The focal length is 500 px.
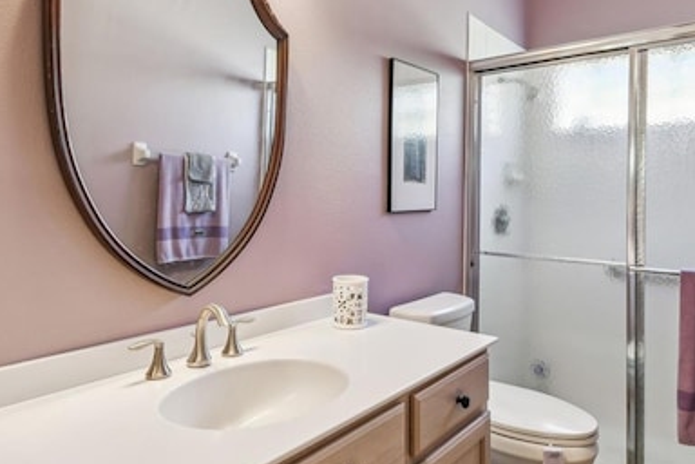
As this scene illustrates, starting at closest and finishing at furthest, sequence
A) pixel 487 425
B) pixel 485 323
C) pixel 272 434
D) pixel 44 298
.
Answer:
1. pixel 272 434
2. pixel 44 298
3. pixel 487 425
4. pixel 485 323

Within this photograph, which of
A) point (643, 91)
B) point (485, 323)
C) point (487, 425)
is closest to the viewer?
point (487, 425)

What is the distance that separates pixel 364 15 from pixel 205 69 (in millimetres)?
726

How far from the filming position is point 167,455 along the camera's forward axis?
0.81 meters

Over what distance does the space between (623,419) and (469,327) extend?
2.57 feet

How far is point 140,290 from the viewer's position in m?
1.20

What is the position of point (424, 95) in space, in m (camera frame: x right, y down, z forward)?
(0.33, -0.58, 2.07)

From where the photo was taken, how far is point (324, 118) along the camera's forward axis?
1.62 meters

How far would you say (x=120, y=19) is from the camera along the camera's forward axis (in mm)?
1114

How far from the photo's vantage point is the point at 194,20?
125 cm

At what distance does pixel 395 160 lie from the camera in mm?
1922

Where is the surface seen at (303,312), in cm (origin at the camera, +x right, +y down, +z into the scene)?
(-13, 24, 157)

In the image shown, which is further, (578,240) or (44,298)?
(578,240)

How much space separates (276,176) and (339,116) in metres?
0.37

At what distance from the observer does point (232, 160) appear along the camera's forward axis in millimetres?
1350

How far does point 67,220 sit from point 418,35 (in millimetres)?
1529

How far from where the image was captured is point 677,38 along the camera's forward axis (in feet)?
6.13

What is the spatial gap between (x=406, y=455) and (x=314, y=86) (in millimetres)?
1076

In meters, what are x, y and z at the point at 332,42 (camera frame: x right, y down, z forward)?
(-0.05, -0.63, 1.63)

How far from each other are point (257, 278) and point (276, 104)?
50 cm

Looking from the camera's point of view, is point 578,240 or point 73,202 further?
point 578,240

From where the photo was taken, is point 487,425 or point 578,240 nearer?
point 487,425

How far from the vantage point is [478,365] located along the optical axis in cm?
139
